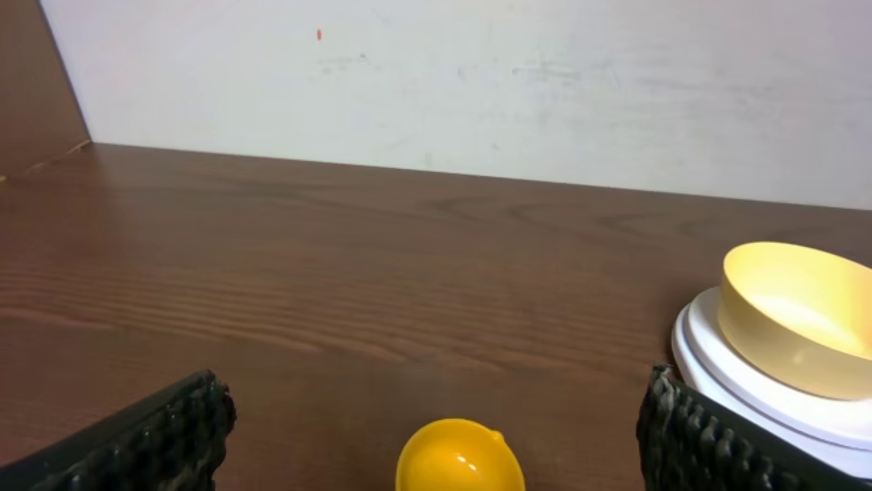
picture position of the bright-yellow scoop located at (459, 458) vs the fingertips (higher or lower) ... Lower
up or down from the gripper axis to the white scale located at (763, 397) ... Down
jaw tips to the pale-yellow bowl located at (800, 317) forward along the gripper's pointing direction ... 0.188 m
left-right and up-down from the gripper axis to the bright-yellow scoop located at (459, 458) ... Right 0.012 m, down 0.141 m
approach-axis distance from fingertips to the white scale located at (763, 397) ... 0.130 m
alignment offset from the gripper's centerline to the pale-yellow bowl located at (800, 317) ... Right 0.257 m, down 0.111 m
